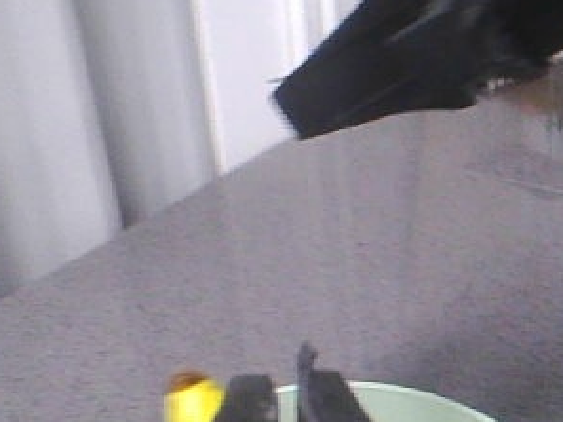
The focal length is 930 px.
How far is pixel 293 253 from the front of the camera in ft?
2.46

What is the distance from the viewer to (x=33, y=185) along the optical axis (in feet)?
2.45

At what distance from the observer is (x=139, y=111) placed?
0.81 metres

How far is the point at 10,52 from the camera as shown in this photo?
70.1 centimetres

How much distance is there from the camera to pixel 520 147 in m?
0.89

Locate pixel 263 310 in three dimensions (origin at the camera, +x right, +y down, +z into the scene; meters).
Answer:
(-0.013, 0.073, 0.683)

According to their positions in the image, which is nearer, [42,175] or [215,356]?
[215,356]

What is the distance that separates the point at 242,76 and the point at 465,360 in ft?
1.25

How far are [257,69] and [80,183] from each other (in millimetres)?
212

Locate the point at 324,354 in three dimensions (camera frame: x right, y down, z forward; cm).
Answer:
(2.9, 9.7, 62.9)

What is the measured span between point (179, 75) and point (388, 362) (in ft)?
1.12

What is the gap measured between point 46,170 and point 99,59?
9.9 centimetres

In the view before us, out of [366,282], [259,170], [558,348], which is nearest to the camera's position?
[558,348]

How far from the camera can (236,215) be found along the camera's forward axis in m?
0.82

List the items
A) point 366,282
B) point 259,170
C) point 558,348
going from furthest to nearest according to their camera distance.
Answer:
point 259,170 > point 366,282 > point 558,348

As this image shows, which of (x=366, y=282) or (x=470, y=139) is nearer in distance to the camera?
(x=366, y=282)

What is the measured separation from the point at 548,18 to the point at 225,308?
446mm

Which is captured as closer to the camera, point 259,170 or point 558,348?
point 558,348

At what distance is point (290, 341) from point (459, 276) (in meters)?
0.14

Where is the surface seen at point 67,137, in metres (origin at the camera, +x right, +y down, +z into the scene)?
(-0.173, -0.059, 0.760)

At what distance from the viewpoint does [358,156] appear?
35.42 inches

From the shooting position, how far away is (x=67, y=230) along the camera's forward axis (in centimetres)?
78.5

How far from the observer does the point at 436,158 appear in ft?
2.89
